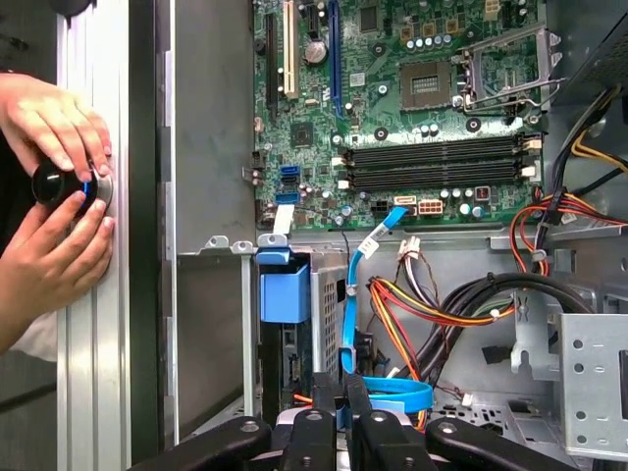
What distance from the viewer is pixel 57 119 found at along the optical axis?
0.392 meters

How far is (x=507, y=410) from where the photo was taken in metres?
0.292

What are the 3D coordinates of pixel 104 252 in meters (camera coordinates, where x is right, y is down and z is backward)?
(-0.231, 0.013, -0.425)

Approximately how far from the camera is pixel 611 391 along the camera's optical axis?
0.159 meters

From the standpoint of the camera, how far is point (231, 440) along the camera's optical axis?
0.324 feet

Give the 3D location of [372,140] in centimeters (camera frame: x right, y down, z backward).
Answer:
(5.0, -8.6, -33.6)

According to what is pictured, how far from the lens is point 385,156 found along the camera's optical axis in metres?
0.327

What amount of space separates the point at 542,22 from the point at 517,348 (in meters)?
0.235

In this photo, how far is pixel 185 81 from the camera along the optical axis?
273 mm

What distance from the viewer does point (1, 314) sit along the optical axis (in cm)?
42.0

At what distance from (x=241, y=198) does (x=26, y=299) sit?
0.914 ft

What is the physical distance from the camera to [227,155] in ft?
1.069

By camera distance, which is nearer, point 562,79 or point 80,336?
point 562,79

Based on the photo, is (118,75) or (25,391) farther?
(25,391)

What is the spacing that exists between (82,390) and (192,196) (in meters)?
0.317

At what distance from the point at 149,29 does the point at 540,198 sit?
28.3 cm

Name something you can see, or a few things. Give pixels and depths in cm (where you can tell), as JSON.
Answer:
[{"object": "blue flat cable", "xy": [350, 325]}, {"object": "black knob", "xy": [54, 183], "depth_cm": 41.0}]

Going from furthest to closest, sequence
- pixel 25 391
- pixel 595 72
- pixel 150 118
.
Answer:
1. pixel 25 391
2. pixel 595 72
3. pixel 150 118
